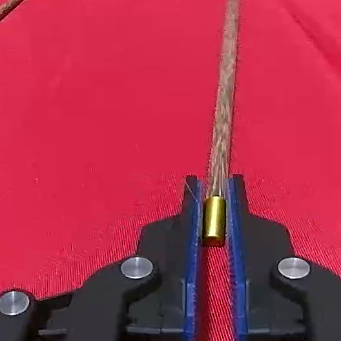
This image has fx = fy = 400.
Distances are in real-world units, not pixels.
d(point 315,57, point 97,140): 11.2cm
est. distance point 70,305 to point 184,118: 10.2cm
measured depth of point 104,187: 14.6cm
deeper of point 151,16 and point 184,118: Point 151,16
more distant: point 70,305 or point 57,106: Point 57,106
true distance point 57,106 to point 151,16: 8.5cm
